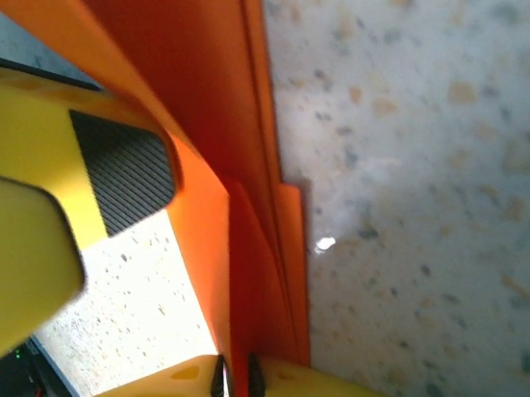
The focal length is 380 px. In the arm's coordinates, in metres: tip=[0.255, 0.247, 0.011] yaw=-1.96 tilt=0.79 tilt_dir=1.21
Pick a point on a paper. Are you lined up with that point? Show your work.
Paper: pixel (213, 86)
Where the gripper would land if it went straight down: (237, 373)
Gap right in the image ≈ -0.005 m
Gap up in the image ≈ 0.067 m
Image right, in the arm's axes = (cos(yaw), sin(yaw)) = (cos(-1.96), sin(-1.96)) = (-0.379, -0.925)
Image up, in the arm's axes = (-sin(yaw), cos(yaw)) = (0.925, -0.379)
Move = gap right × image right + gap up × image up = -0.005 × (-0.379, -0.925) + 0.067 × (0.925, -0.379) = (0.064, -0.021) m
Target = tip + move = (0.255, 0.247) + (0.064, -0.021) = (0.319, 0.226) m
Length of the move = √(0.064² + (-0.021)²) = 0.067 m
Lined up (within 0.02 m)? 0.067 ≥ 0.02, so no
